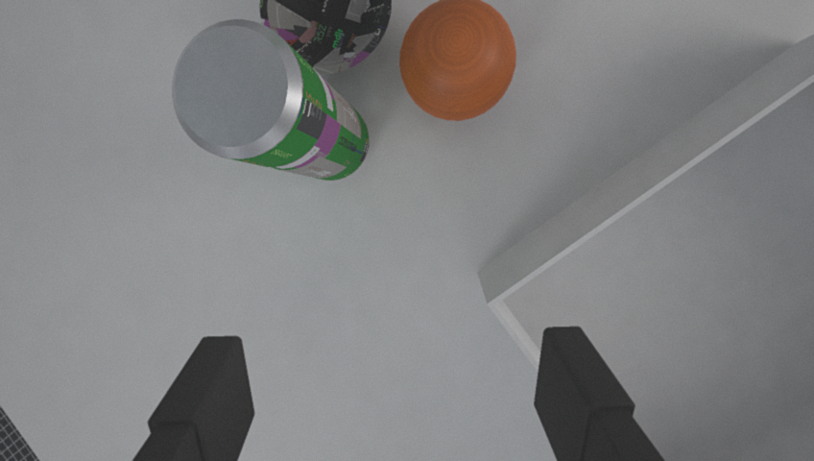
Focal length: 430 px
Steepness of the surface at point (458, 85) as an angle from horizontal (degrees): 38
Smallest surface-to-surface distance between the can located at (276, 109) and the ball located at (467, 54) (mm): 33
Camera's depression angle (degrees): 83
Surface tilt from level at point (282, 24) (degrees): 52
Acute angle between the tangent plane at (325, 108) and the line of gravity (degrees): 0
